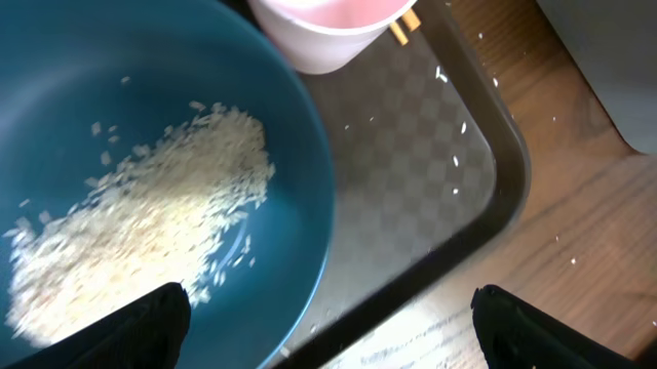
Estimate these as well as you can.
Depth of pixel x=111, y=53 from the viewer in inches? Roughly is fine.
7 inches

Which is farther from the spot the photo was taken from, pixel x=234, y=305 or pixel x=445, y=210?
pixel x=445, y=210

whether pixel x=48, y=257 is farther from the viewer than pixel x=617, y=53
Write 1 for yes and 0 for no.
0

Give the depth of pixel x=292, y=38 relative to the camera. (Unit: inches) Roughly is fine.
5 inches

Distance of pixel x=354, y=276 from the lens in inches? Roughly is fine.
8 inches

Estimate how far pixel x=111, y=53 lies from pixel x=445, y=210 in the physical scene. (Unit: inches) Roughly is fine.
8 inches

